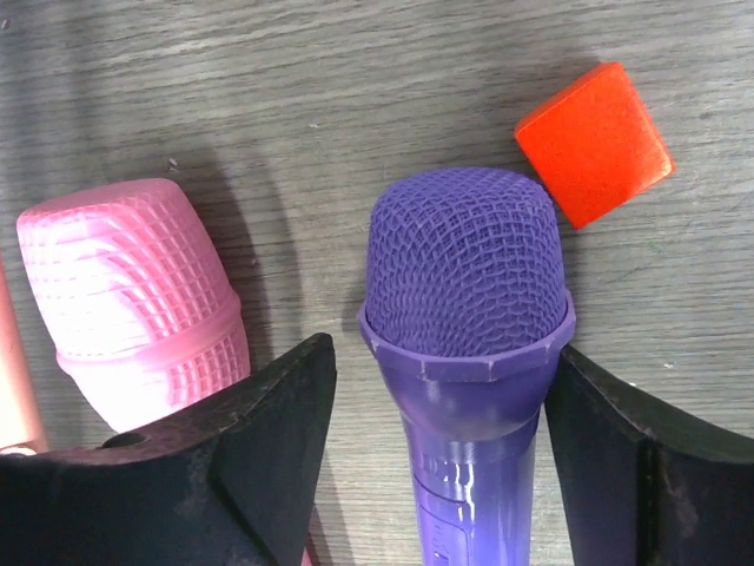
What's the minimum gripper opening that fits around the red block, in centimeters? 2.4 centimetres wide.
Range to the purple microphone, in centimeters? 10.2 centimetres from the camera.
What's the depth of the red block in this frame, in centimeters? 10.3 centimetres or so.
